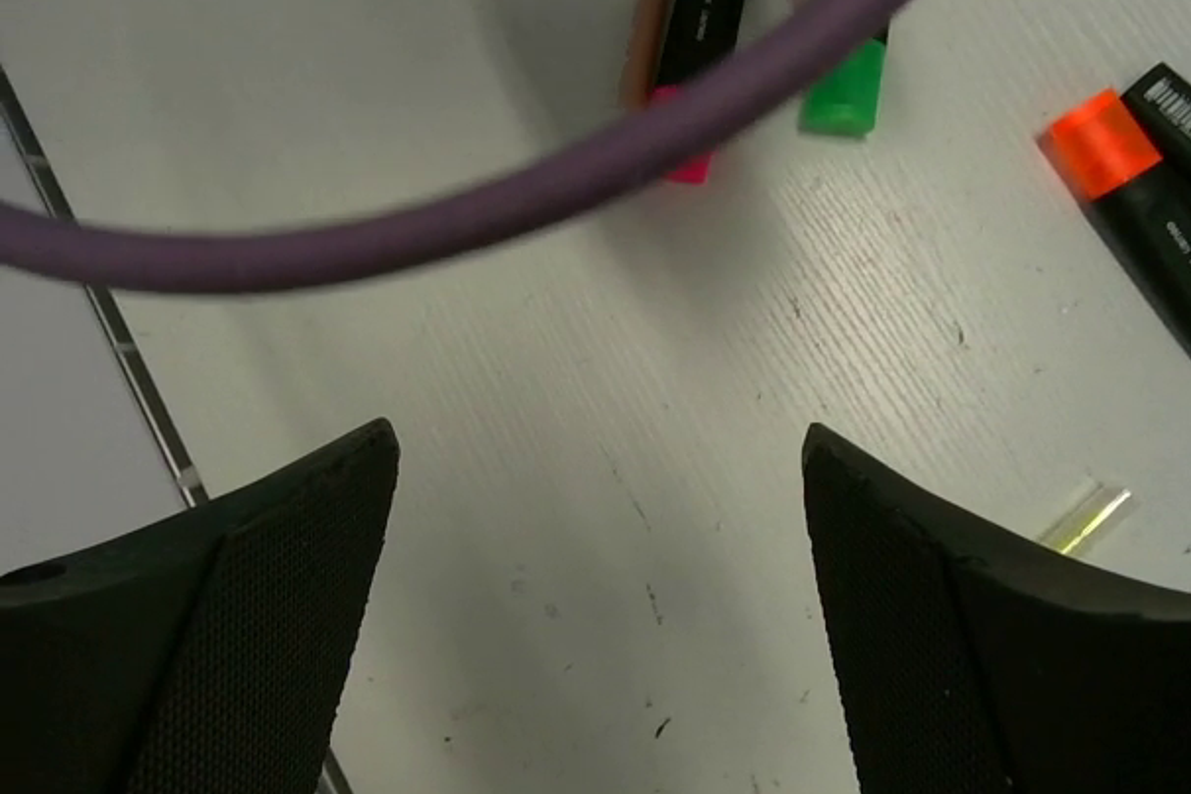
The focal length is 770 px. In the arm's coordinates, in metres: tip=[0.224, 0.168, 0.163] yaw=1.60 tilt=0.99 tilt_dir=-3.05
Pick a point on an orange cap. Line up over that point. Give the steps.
Orange cap: pixel (1103, 148)
Spot straight below the gripper: (654, 436)
Gap right in the image ≈ 0.162 m
Gap up in the image ≈ 0.102 m
Image right, in the arm's axes = (cos(yaw), sin(yaw)) = (cos(1.60), sin(1.60)) = (-0.029, 1.000)
Image up, in the arm's axes = (-sin(yaw), cos(yaw)) = (-1.000, -0.029)
Move = gap right · image right + gap up · image up = 0.162 · (-0.029, 1.000) + 0.102 · (-1.000, -0.029) = (-0.107, 0.159) m
Goal = tip + move = (0.224, 0.168) + (-0.107, 0.159) = (0.117, 0.327) m
Distance to move = √((-0.107)² + 0.159²) = 0.192 m
Lined up before moving (within 0.02 m)? 0.192 ≥ 0.02, so no
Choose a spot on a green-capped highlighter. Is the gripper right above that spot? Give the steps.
Green-capped highlighter: pixel (840, 107)
Spot straight below the gripper: (654, 436)
Gap right in the image ≈ 0.070 m
Gap up in the image ≈ 0.121 m
Image right, in the arm's axes = (cos(yaw), sin(yaw)) = (cos(1.60), sin(1.60)) = (-0.029, 1.000)
Image up, in the arm's axes = (-sin(yaw), cos(yaw)) = (-1.000, -0.029)
Move = gap right · image right + gap up · image up = 0.070 · (-0.029, 1.000) + 0.121 · (-1.000, -0.029) = (-0.123, 0.066) m
Goal = tip + move = (0.224, 0.168) + (-0.123, 0.066) = (0.101, 0.234) m
Distance to move = √((-0.123)² + 0.066²) = 0.140 m
Lined up (within 0.02 m)? 0.140 ≥ 0.02, so no
